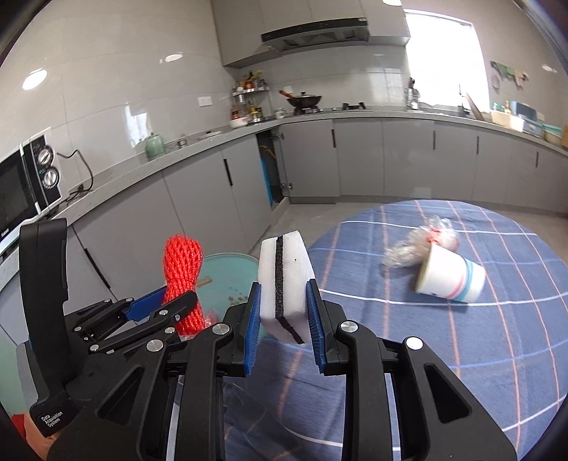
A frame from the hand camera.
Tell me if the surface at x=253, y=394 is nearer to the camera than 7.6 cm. no
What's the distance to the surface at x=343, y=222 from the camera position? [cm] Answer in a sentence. In camera coordinates, the surface at x=343, y=222 has a depth of 42 cm.
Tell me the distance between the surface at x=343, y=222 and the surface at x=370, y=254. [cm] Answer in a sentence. Taking depth into account, the surface at x=343, y=222 and the surface at x=370, y=254 are 11 cm apart.
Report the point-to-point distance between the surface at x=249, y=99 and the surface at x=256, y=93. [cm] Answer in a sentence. The Euclidean distance from the surface at x=249, y=99 to the surface at x=256, y=93 measures 11 cm.
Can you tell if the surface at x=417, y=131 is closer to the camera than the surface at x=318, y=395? no
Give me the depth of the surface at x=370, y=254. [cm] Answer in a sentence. The range from the camera to the surface at x=370, y=254 is 33 cm.
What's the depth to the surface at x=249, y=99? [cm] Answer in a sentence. The camera's distance to the surface at x=249, y=99 comes out to 199 cm.
